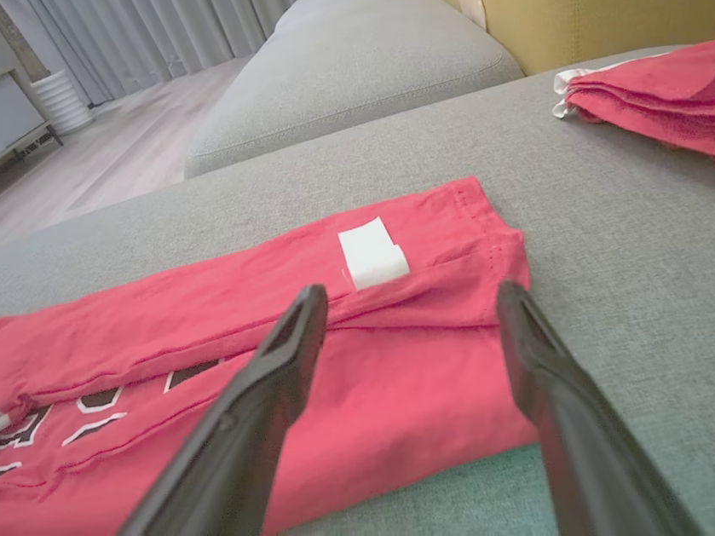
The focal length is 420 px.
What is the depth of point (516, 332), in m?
0.090
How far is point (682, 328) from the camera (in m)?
0.166
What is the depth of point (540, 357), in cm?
8.3
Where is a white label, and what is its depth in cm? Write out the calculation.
Location: (372, 254)
Edges: (347, 265), (395, 244)
Size in pixels = √((395 - 347)² + (265 - 244)²) = 52 px
Real size ≈ 2.5 cm
Depth = focal length × real size / size in pixels = 420 × 2.5 / 52 = 20.2 cm
